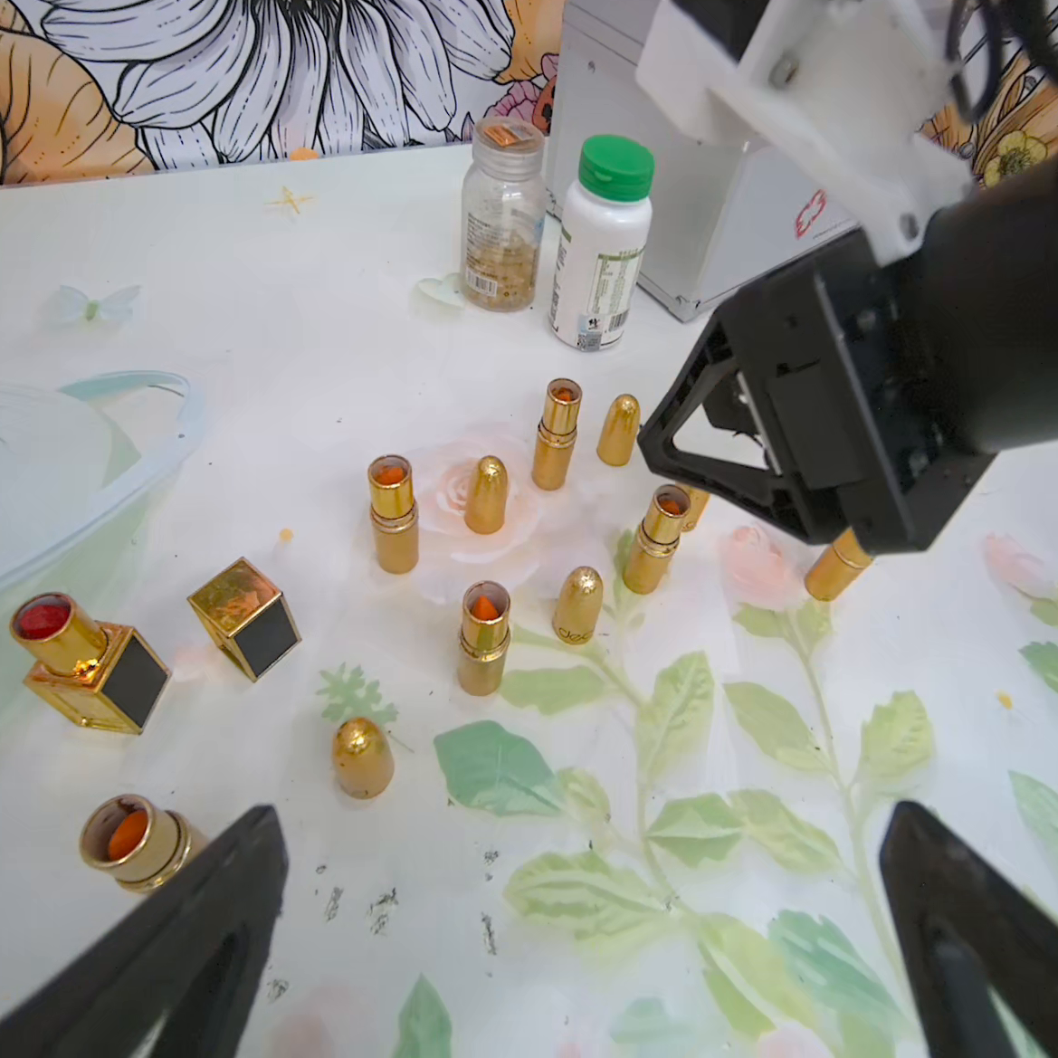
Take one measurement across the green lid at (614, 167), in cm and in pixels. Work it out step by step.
Physical size ≈ 3.9 cm
Endpoints: (580, 160), (652, 176)
Apparent size = √((652 - 580)² + (176 - 160)²) = 74 px
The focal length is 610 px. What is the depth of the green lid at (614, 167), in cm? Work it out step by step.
Depth = focal length · physical size / apparent size = 610 · 3.9 / 74 = 32.1 cm
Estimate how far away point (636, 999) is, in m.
0.205
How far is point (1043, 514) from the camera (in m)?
0.384
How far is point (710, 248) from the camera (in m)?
0.389
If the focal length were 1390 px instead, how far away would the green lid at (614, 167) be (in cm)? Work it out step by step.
Depth = focal length · physical size / apparent size = 1390 · 3.9 / 74 = 73.3 cm
